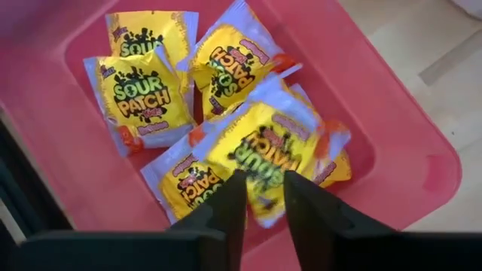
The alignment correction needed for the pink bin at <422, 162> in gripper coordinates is 121 millimeters to the right and 22 millimeters down.
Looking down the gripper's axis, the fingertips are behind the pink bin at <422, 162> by 64 millimeters.
